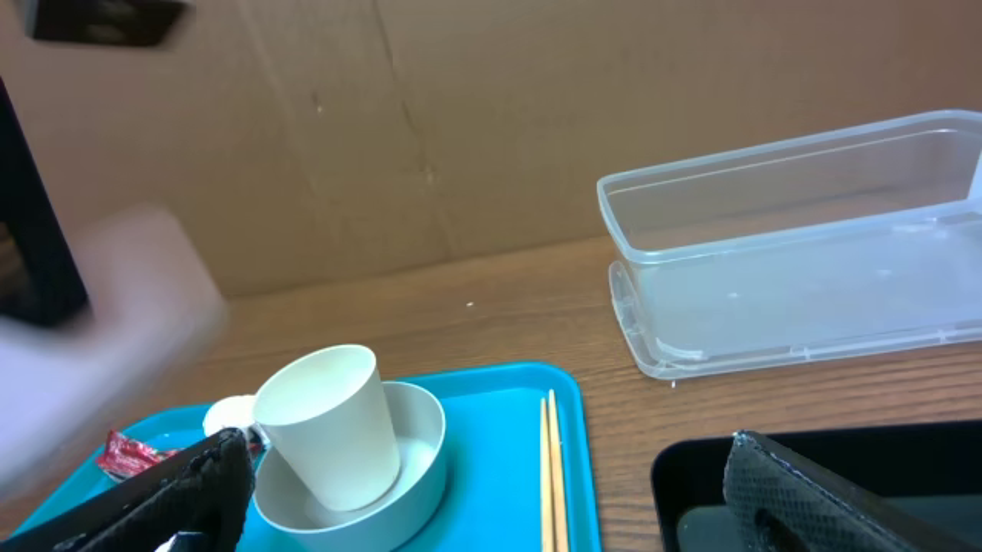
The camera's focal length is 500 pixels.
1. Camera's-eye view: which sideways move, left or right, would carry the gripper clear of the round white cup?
right
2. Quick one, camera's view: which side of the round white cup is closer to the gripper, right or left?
right
